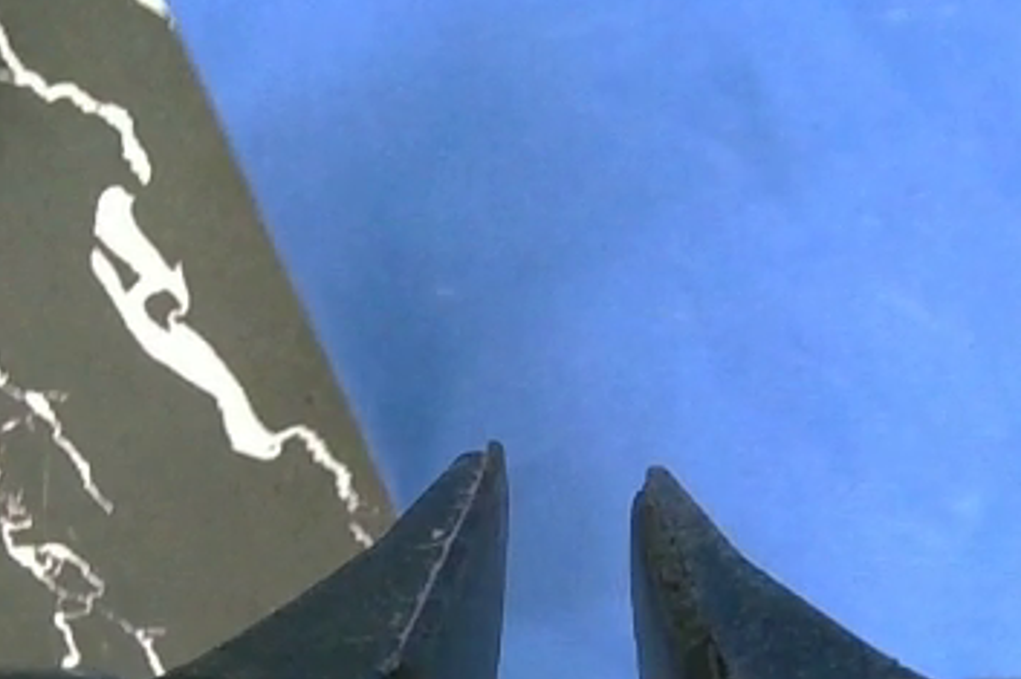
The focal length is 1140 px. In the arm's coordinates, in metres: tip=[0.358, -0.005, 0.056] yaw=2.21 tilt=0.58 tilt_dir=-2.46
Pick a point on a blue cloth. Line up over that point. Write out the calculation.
Blue cloth: pixel (924, 96)
Where the gripper would land: (574, 397)
Offset right in the image ≈ 0.053 m
Offset up in the image ≈ 0.049 m
Image right, in the arm's axes = (cos(yaw), sin(yaw)) = (cos(2.21), sin(2.21)) = (-0.597, 0.803)
Image up, in the arm's axes = (-sin(yaw), cos(yaw)) = (-0.803, -0.597)
Move = offset right × image right + offset up × image up = 0.053 × (-0.597, 0.803) + 0.049 × (-0.803, -0.597) = (-0.071, 0.013) m
Goal = tip + move = (0.358, -0.005) + (-0.071, 0.013) = (0.287, 0.008) m
Length of the move = √((-0.071)² + 0.013²) = 0.072 m
Lined up already (within 0.02 m)? 0.072 ≥ 0.02, so no
